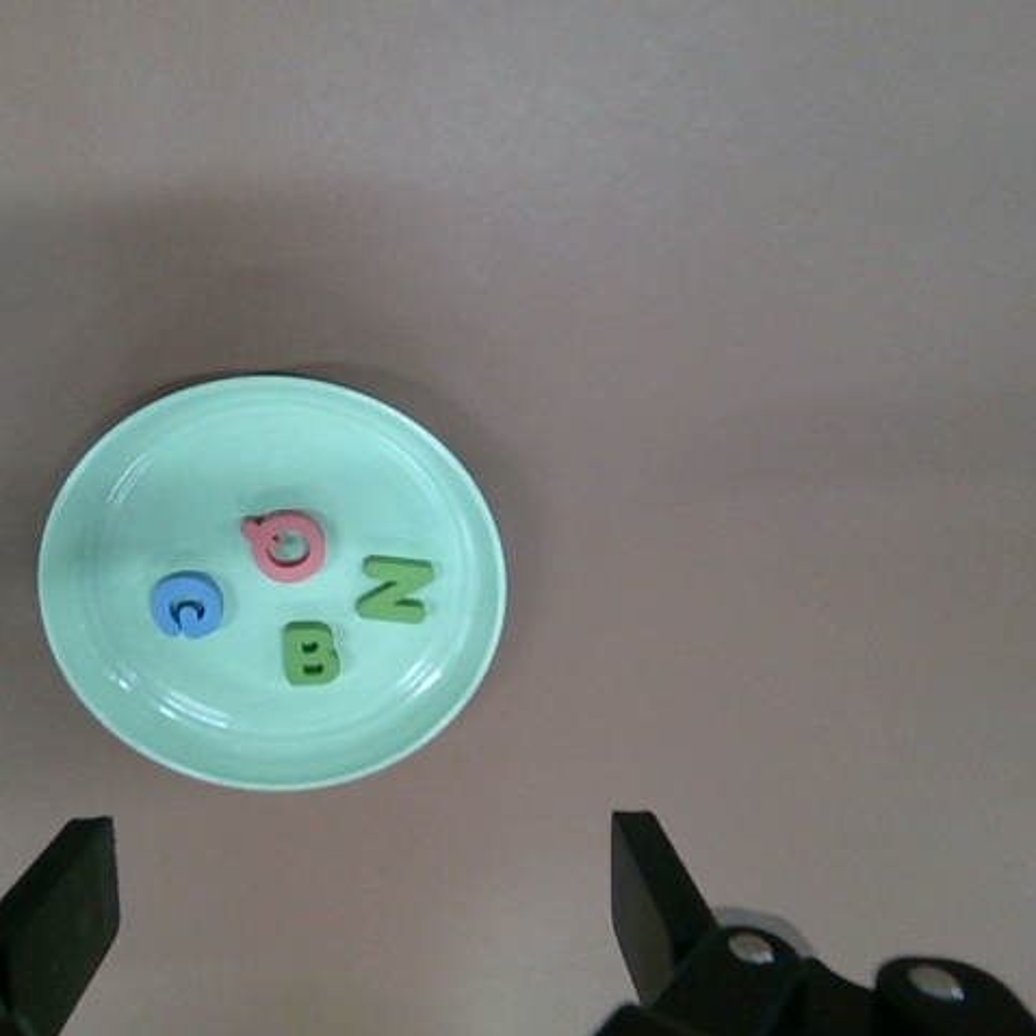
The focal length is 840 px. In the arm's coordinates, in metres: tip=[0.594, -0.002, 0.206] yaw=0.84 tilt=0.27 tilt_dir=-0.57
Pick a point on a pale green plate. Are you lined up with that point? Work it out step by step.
Pale green plate: pixel (347, 443)
Going straight down, the gripper lands at: (365, 477)
Gap right in the image ≈ -0.008 m
Gap up in the image ≈ 0.016 m
Image right, in the arm's axes = (cos(yaw), sin(yaw)) = (cos(0.84), sin(0.84)) = (0.667, 0.745)
Image up, in the arm's axes = (-sin(yaw), cos(yaw)) = (-0.745, 0.667)
Move = gap right × image right + gap up × image up = -0.008 × (0.667, 0.745) + 0.016 × (-0.745, 0.667) = (-0.017, 0.005) m
Goal = tip + move = (0.594, -0.002) + (-0.017, 0.005) = (0.577, 0.003) m
Distance to move = √((-0.017)² + 0.005²) = 0.018 m
Lined up (within 0.02 m)? 0.018 < 0.02, so yes
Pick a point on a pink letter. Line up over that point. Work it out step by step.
Pink letter: pixel (285, 547)
Going straight down, the gripper lands at: (365, 477)
Gap right in the image ≈ -0.037 m
Gap up in the image ≈ -0.032 m
Image right, in the arm's axes = (cos(yaw), sin(yaw)) = (cos(0.84), sin(0.84)) = (0.667, 0.745)
Image up, in the arm's axes = (-sin(yaw), cos(yaw)) = (-0.745, 0.667)
Move = gap right × image right + gap up × image up = -0.037 × (0.667, 0.745) + (-0.032) × (-0.745, 0.667) = (-0.001, -0.049) m
Goal = tip + move = (0.594, -0.002) + (-0.001, -0.049) = (0.593, -0.051) m
Distance to move = √((-0.001)² + (-0.049)²) = 0.049 m
Lined up before moving (within 0.02 m)? 0.049 ≥ 0.02, so no
